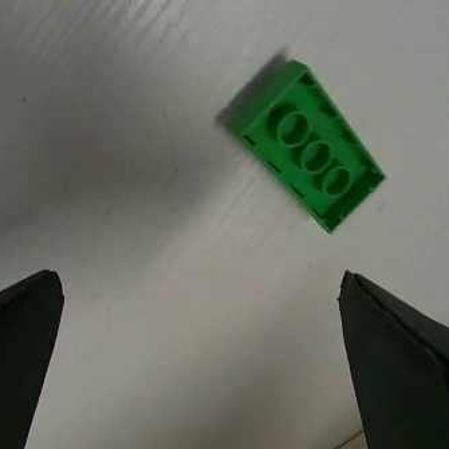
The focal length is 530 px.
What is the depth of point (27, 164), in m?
0.159
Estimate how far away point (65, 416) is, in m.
0.217
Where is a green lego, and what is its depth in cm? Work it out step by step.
Pixel: (291, 126)
Opposite edges: (277, 177), (342, 115)
Size in the image = √((342 - 277)² + (177 - 115)²) = 90 px
Real size ≈ 3.2 cm
Distance from the camera = focal length · real size / size in the image = 530 · 3.2 / 90 = 18.8 cm
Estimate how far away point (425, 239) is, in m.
0.255
